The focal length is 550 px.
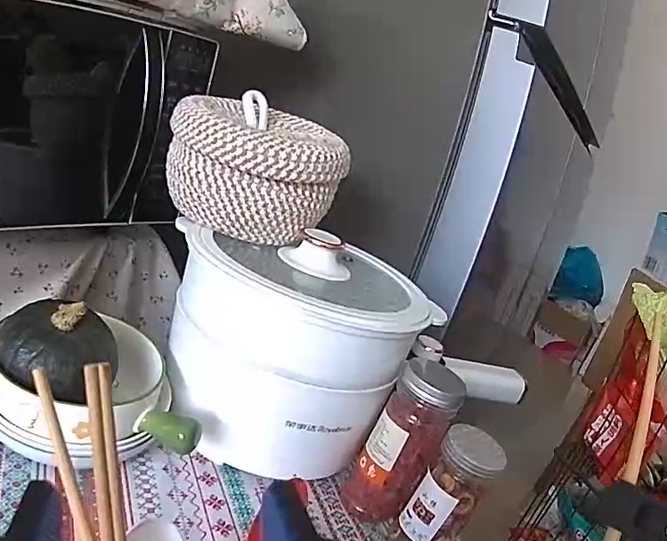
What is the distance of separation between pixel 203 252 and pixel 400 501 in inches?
10.70

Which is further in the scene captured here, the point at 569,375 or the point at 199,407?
the point at 569,375

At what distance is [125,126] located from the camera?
55.8 cm

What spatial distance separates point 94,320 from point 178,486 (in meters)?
0.15

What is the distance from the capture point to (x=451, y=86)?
65.0cm

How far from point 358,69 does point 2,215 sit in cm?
48.7

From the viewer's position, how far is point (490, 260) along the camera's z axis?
716 millimetres

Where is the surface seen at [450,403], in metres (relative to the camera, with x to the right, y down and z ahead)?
(0.098, 0.102, 0.430)

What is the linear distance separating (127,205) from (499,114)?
1.486 ft

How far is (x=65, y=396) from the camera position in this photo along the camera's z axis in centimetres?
35.0

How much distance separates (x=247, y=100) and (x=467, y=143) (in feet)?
0.93

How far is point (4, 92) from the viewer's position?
425 mm

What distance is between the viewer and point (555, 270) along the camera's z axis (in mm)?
1337

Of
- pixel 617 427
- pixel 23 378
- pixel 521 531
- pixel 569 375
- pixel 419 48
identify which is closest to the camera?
pixel 23 378

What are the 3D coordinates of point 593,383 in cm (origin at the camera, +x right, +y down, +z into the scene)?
(62.9, 22.8, 117.0)

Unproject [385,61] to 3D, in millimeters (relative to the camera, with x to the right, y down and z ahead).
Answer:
(83, -274, 693)

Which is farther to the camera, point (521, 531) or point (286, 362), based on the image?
point (521, 531)

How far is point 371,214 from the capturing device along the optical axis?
72.3 centimetres

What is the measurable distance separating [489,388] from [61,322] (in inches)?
18.17

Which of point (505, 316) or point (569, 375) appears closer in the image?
point (505, 316)

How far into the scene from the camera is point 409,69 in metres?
0.68

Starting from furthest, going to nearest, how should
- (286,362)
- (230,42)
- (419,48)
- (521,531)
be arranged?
(230,42) > (419,48) > (521,531) > (286,362)

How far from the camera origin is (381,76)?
69.9 centimetres
